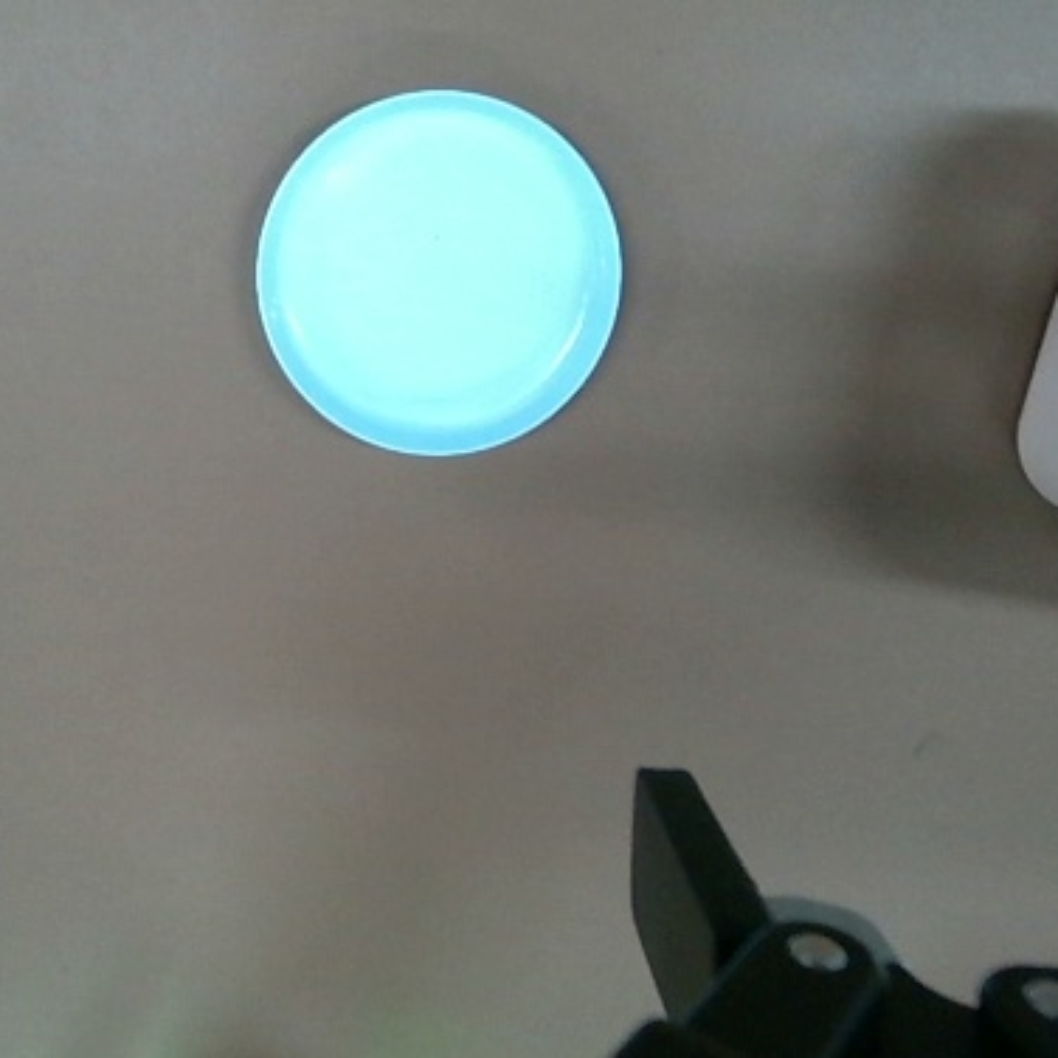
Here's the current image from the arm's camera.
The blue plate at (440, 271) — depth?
567mm
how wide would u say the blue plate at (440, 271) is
186mm
